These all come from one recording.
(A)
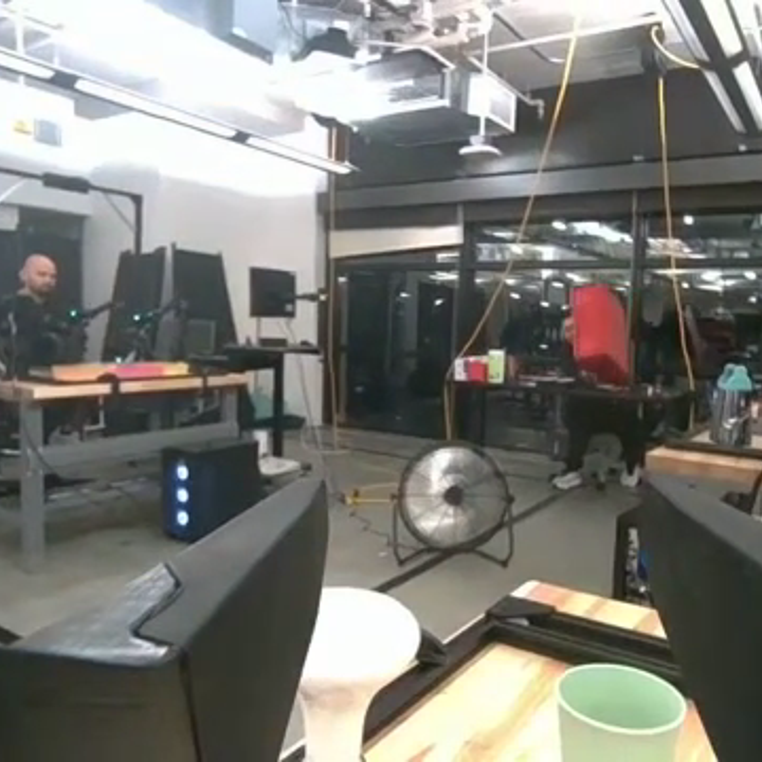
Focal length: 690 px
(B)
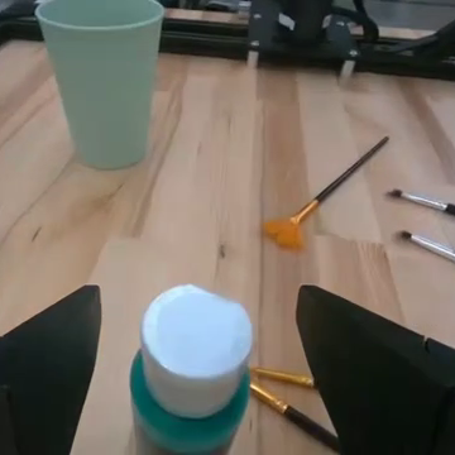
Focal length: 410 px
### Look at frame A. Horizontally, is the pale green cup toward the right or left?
right

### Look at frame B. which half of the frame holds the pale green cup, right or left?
left

